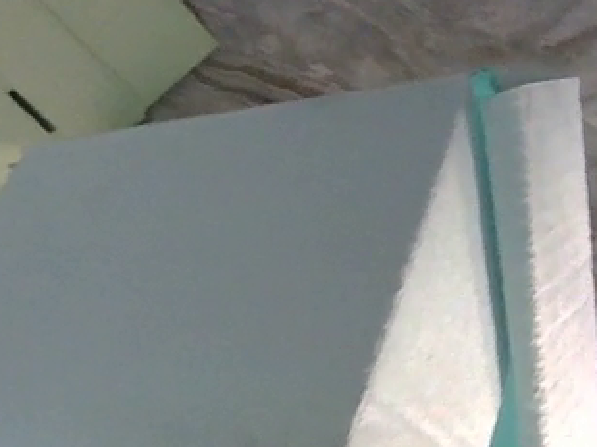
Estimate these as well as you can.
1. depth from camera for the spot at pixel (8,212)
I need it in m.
0.192 m
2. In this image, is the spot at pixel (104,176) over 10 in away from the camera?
No
